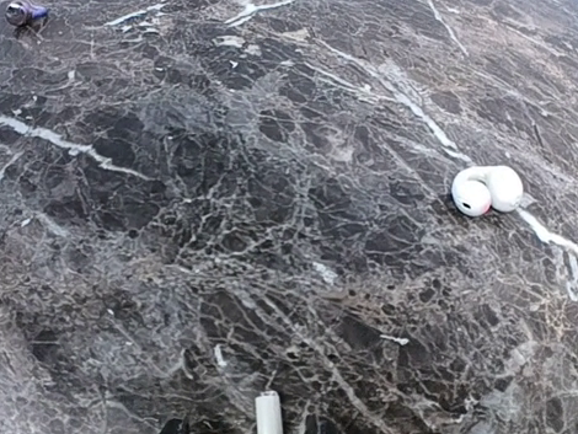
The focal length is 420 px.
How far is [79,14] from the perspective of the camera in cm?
22.2

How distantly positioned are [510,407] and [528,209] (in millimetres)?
79

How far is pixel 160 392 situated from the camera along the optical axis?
10.1 centimetres

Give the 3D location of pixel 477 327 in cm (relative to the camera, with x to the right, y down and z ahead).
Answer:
(5.9, 3.4, 11.9)

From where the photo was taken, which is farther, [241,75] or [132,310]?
[241,75]

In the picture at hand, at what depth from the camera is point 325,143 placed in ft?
0.53

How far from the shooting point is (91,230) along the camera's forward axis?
12.9 centimetres

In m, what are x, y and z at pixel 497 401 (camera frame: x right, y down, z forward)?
(0.062, 0.053, 0.105)

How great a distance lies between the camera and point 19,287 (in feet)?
0.37

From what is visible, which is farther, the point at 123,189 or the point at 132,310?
the point at 123,189

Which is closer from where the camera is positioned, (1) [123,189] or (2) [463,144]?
(1) [123,189]

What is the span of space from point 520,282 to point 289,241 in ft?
0.27

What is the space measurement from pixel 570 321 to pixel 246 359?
0.11m

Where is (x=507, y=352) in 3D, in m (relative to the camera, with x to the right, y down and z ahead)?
(0.069, 0.041, 0.115)

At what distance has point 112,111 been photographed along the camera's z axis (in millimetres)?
165

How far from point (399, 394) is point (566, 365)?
6.1 cm

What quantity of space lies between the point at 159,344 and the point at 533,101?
21.3 cm

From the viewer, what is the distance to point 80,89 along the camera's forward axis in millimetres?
174

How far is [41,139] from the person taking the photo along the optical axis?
0.15 m

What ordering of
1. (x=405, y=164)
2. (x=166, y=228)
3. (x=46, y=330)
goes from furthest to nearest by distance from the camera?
1. (x=405, y=164)
2. (x=166, y=228)
3. (x=46, y=330)

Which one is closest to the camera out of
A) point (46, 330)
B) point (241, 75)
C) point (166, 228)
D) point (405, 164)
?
point (46, 330)

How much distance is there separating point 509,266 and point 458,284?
2.4 cm

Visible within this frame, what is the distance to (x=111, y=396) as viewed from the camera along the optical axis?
98 mm
